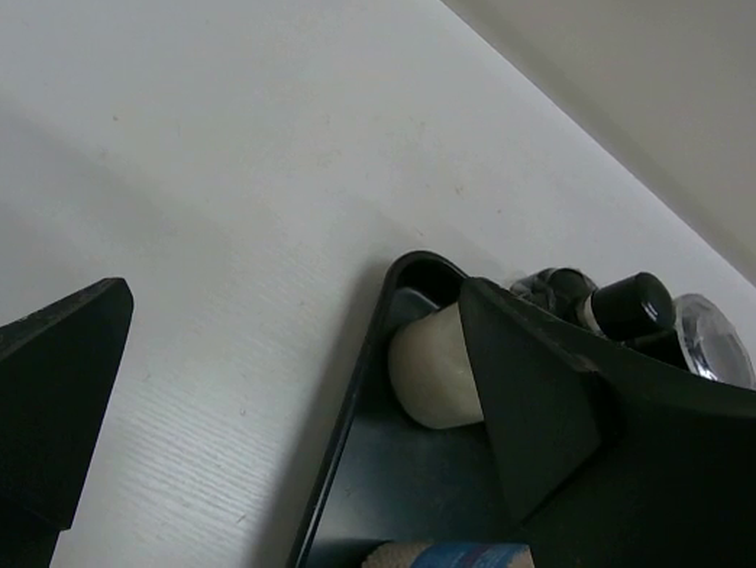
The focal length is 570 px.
* **left or right the black tray at (397, 480):** right
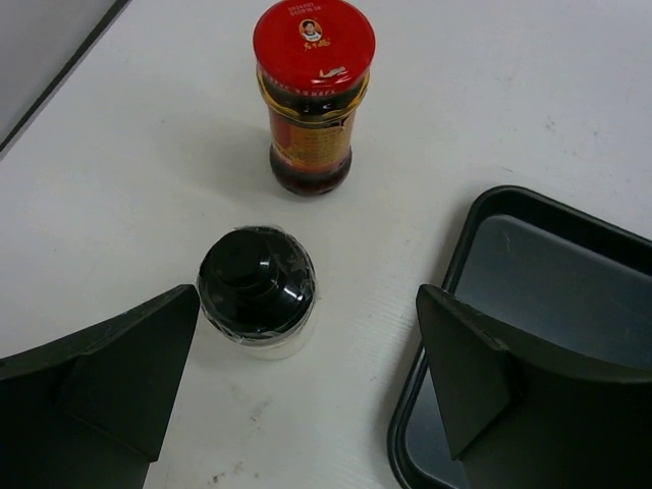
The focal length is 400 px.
* **left or right the black tray at (555, 272):** right
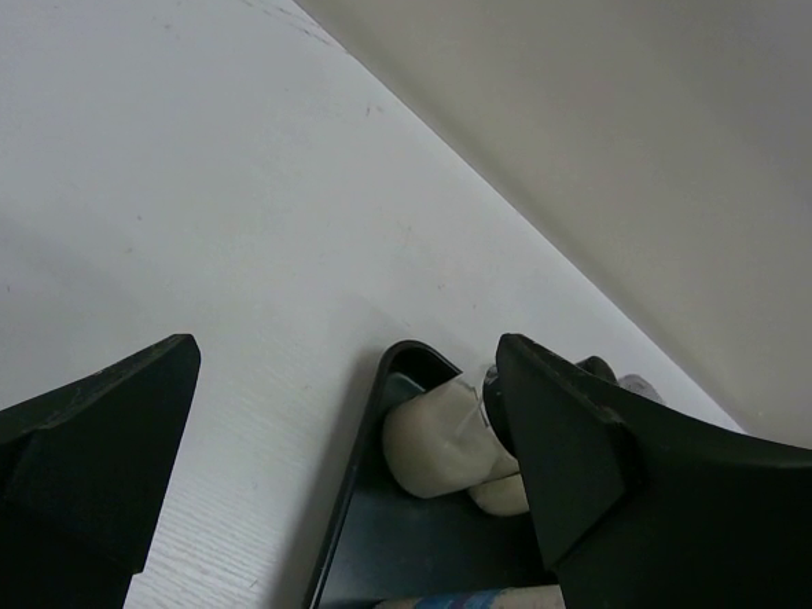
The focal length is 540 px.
* **left or right the black tray at (395, 543):** right
